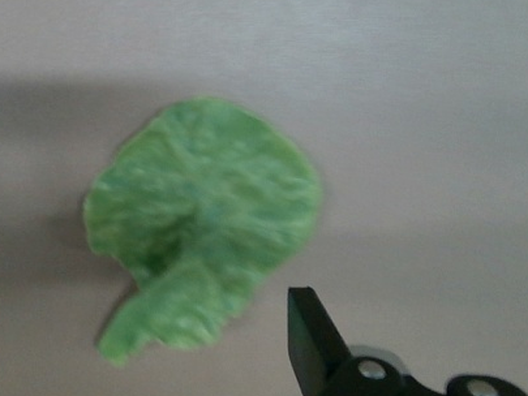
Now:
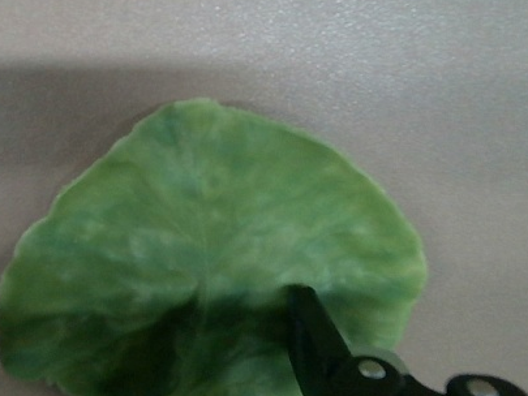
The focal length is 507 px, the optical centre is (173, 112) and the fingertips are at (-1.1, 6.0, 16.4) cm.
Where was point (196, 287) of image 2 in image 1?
[193, 205]
